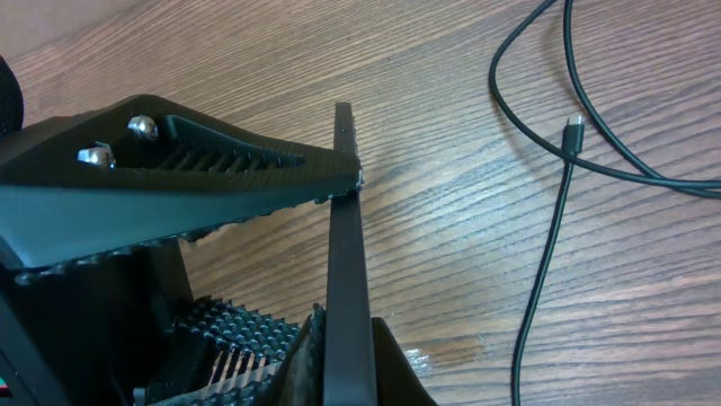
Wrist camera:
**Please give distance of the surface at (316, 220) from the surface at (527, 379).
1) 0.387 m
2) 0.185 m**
2

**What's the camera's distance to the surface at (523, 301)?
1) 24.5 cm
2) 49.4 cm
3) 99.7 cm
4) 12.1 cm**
1

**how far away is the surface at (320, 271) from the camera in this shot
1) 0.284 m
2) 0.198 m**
1

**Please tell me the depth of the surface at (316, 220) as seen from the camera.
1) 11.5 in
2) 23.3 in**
1

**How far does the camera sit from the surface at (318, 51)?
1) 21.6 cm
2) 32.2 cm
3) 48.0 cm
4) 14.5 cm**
2

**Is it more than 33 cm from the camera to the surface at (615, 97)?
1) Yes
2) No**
2

